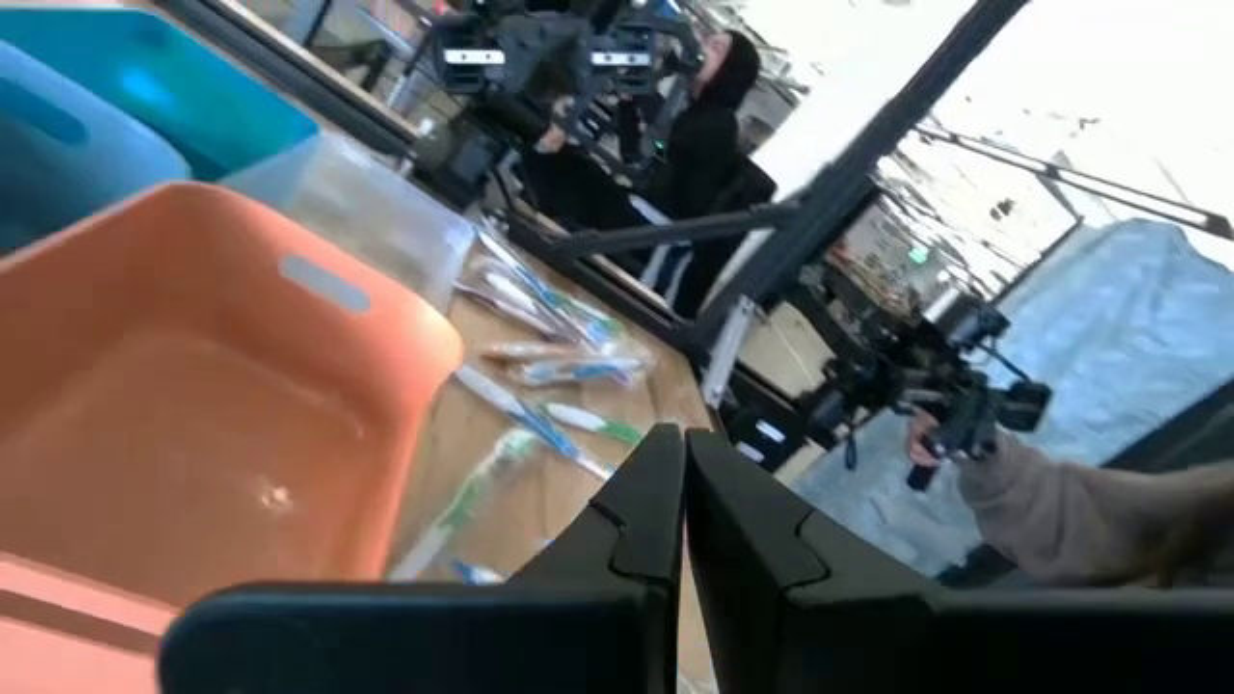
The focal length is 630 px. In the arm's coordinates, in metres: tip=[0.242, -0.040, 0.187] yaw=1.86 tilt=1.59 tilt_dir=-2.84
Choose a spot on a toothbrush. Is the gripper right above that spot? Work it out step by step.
Toothbrush: at (571, 415)
Spot straight below the gripper: below the image
Gap right in the image ≈ 0.055 m
Gap up in the image ≈ 0.361 m
Image right, in the arm's axes = (cos(yaw), sin(yaw)) = (cos(1.86), sin(1.86)) = (-0.285, 0.958)
Image up, in the arm's axes = (-sin(yaw), cos(yaw)) = (-0.958, -0.285)
Move = gap right × image right + gap up × image up = 0.055 × (-0.285, 0.958) + 0.361 × (-0.958, -0.285) = (-0.362, -0.050) m
Goal = tip + move = (0.242, -0.040) + (-0.362, -0.050) = (-0.120, -0.090) m
Length of the move = √((-0.362)² + (-0.050)²) = 0.365 m
Lined up (within 0.02 m)? 0.365 ≥ 0.02, so no
